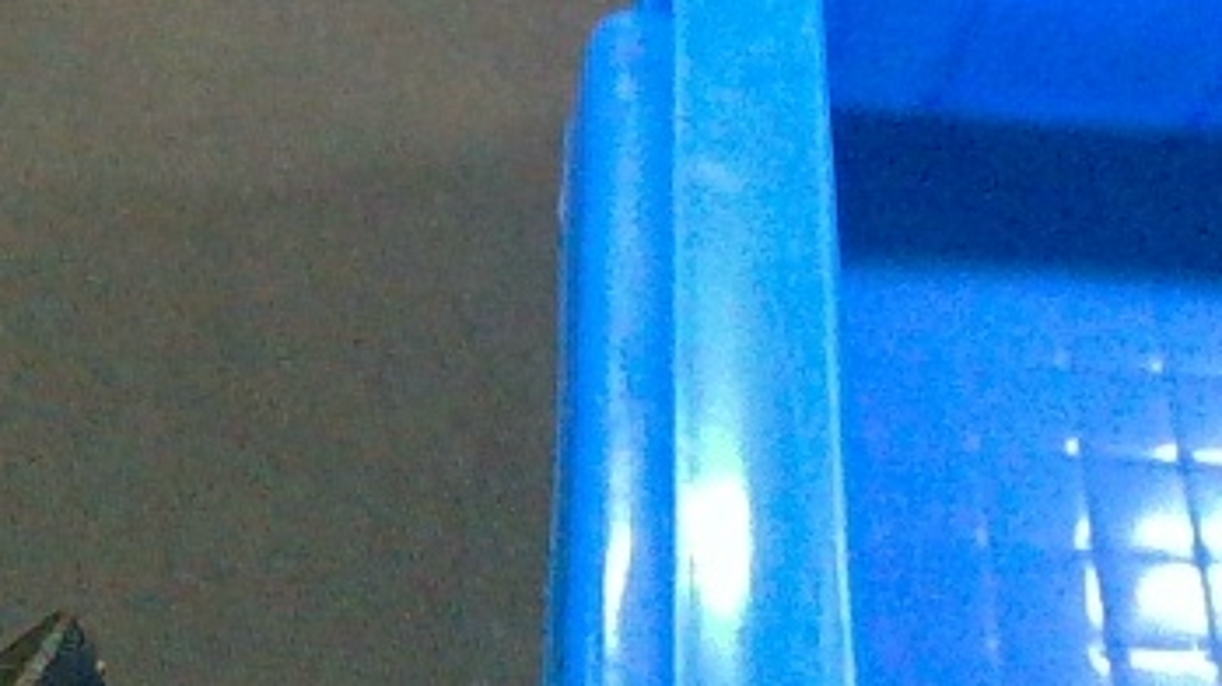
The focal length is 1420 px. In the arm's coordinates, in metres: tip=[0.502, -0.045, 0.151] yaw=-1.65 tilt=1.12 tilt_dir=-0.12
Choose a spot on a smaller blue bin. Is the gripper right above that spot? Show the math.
Smaller blue bin: pixel (1122, 201)
Going straight down, the gripper lands at: (707, 681)
Offset right in the image ≈ 0.130 m
Offset up in the image ≈ 0.173 m
Image right, in the arm's axes = (cos(yaw), sin(yaw)) = (cos(-1.65), sin(-1.65)) = (-0.079, -0.997)
Image up, in the arm's axes = (-sin(yaw), cos(yaw)) = (0.997, -0.079)
Move = offset right · image right + offset up · image up = 0.130 · (-0.079, -0.997) + 0.173 · (0.997, -0.079) = (0.162, -0.143) m
Goal = tip + move = (0.502, -0.045) + (0.162, -0.143) = (0.664, -0.188) m
Distance to move = √(0.162² + (-0.143)²) = 0.216 m
Lined up (within 0.02 m)? 0.216 ≥ 0.02, so no
